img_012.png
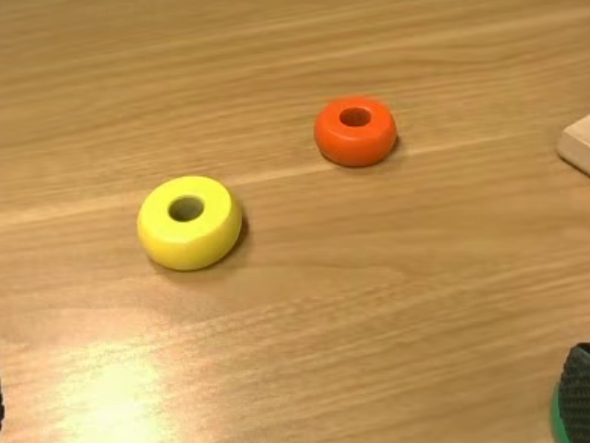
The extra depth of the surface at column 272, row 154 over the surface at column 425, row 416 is 10 cm.
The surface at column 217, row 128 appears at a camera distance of 35 cm.
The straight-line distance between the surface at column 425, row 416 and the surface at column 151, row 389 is 10 cm.
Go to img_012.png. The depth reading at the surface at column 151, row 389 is 24 cm.
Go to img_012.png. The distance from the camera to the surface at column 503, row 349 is 24 cm.
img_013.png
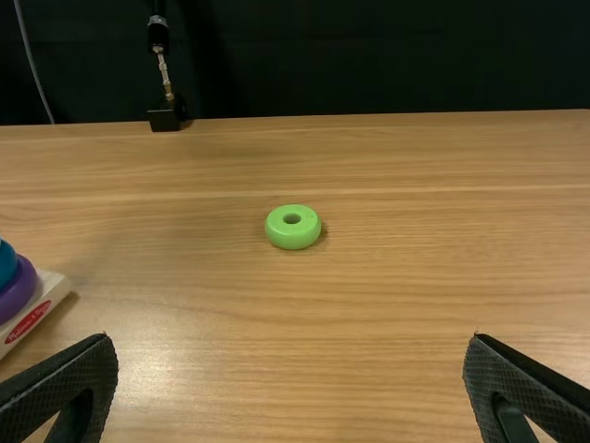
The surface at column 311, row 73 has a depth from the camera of 68 cm.
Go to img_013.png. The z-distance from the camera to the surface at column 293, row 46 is 66 cm.
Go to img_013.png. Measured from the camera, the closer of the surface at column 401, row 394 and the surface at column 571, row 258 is the surface at column 401, row 394.
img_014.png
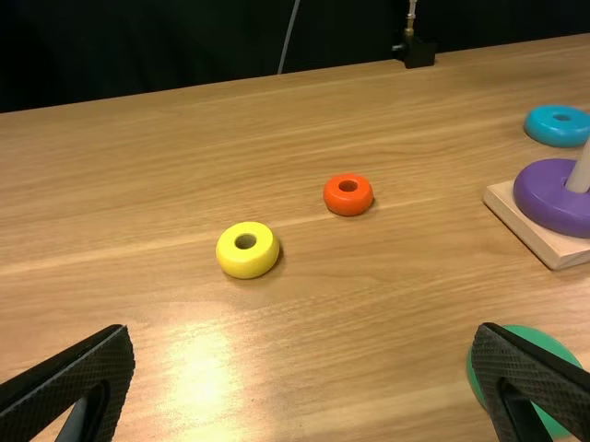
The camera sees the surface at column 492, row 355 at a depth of 7 cm.
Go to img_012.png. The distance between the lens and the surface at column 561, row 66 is 37 cm.
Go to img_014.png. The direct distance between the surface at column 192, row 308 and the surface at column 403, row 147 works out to 27 cm.
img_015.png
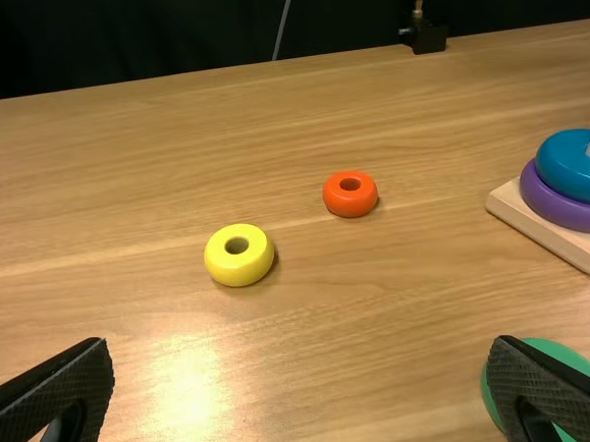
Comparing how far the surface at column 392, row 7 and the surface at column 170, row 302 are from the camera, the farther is the surface at column 392, row 7.
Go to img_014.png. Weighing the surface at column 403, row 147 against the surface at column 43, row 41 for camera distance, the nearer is the surface at column 403, row 147.
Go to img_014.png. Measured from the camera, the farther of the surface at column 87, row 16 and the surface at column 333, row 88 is the surface at column 87, row 16.
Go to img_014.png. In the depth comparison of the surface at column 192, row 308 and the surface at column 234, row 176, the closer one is the surface at column 192, row 308.
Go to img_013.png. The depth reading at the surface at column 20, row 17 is 51 cm.
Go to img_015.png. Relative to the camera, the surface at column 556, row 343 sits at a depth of 20 cm.
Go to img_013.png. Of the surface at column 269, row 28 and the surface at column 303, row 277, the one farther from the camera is the surface at column 269, row 28.
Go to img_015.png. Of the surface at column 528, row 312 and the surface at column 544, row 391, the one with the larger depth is the surface at column 528, row 312.
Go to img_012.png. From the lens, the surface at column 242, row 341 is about 25 cm away.
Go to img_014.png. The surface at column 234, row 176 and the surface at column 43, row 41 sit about 56 cm from each other.
